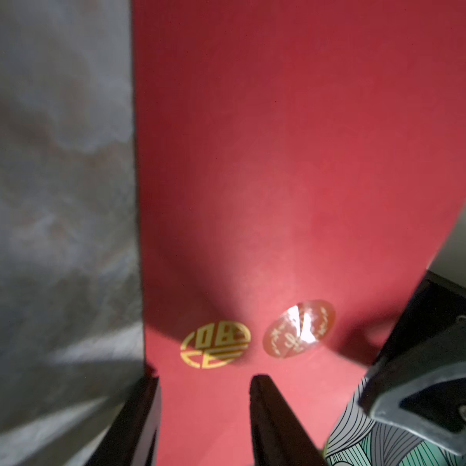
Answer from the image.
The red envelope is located 0.088m from the end effector's fingertips.
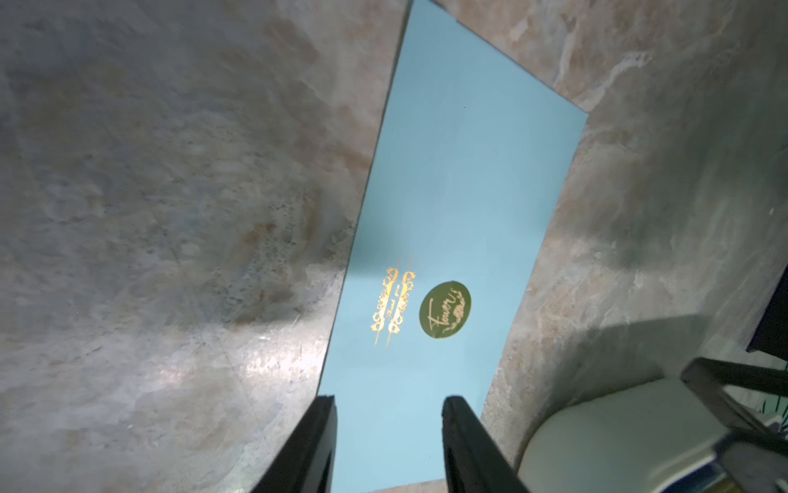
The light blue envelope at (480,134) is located 0.114m from the end effector's fingertips.
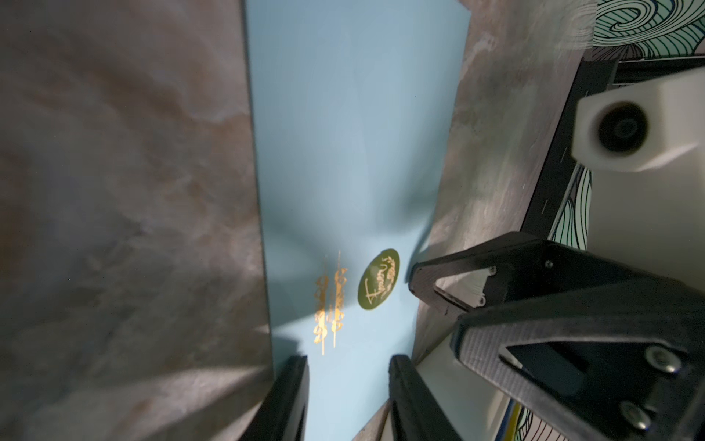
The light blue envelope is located 0.097m from the end effector's fingertips.
